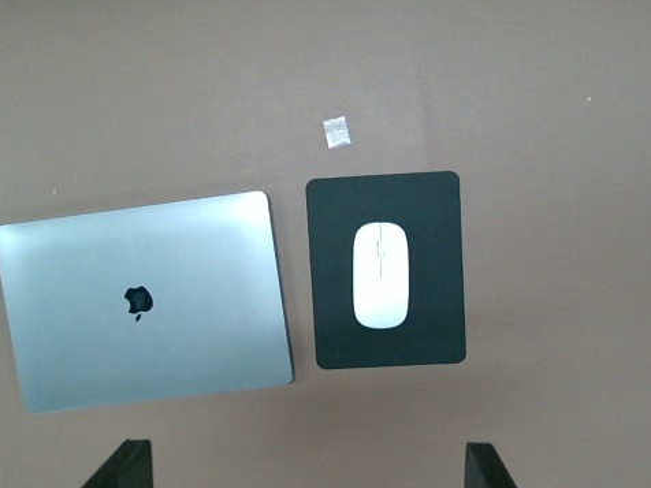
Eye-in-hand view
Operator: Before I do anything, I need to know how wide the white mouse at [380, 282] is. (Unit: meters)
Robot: Probably around 0.057 m.
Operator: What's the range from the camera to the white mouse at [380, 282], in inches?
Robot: Depth: 21.7 in.
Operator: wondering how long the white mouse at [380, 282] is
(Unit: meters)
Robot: 0.113 m end to end.
